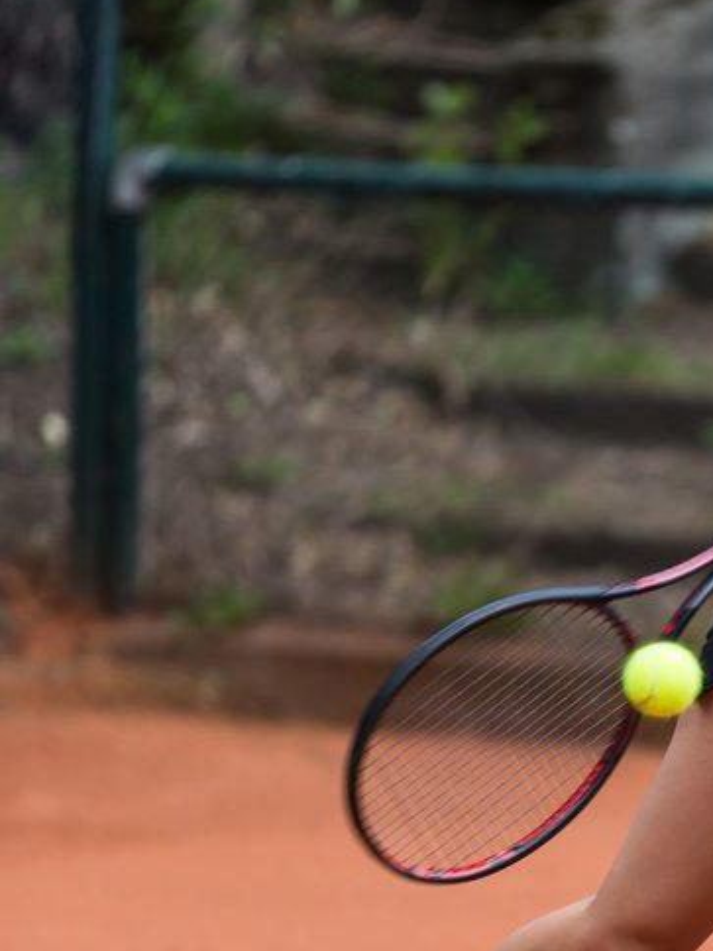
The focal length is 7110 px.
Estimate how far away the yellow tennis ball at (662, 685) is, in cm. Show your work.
Edges: (620, 678), (703, 678)
True span: about 9.4 cm
Span in pixels = 703 - 620 = 83 px
Depth = focal length * true span / span in pixels = 7110 * 9.4 / 83 = 805.2 cm
